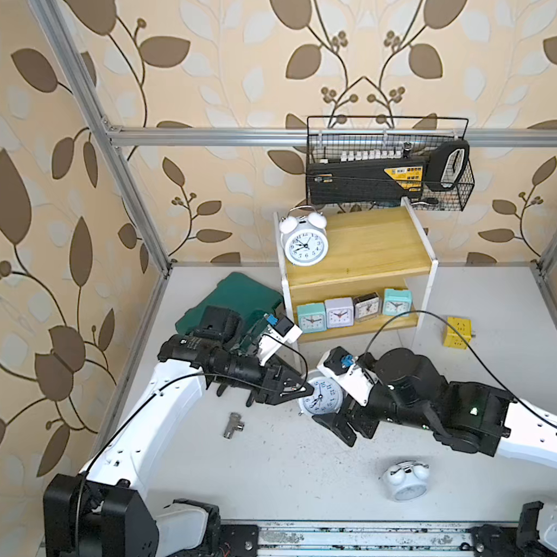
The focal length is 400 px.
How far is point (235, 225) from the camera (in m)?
1.15
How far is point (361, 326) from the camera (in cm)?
89.4
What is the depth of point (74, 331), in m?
0.86
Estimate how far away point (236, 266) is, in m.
1.27
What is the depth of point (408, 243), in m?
0.81
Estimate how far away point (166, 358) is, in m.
0.55
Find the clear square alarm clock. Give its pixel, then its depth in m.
(366, 307), 0.875 m
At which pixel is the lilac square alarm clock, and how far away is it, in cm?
(340, 311), 86.0 cm
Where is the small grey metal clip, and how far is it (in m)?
(234, 423), 0.899 m
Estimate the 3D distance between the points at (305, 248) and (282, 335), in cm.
16.6
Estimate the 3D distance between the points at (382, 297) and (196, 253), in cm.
65.6
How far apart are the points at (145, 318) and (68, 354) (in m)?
0.37
